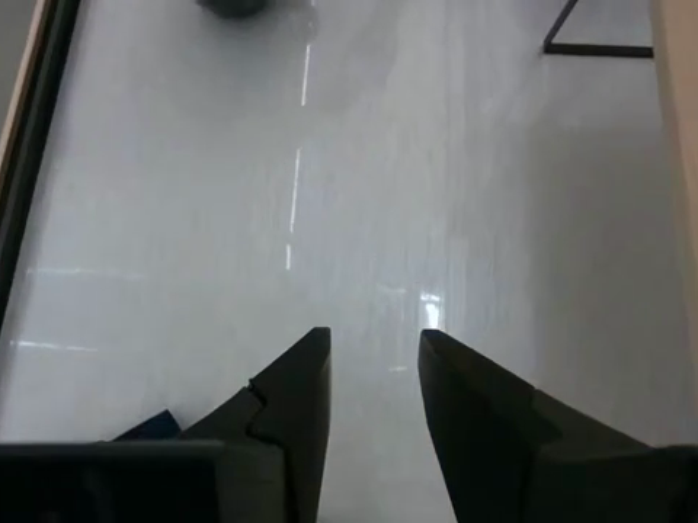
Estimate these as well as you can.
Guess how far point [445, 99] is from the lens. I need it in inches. It's 16.8 in away.
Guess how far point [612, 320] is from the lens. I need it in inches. It's 15.0 in away.
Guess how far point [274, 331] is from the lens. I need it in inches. It's 14.6 in away.
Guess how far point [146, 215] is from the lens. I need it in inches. It's 15.4 in away.
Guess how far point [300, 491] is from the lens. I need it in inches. It's 2.6 in away.
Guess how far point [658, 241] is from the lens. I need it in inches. It's 15.6 in away.
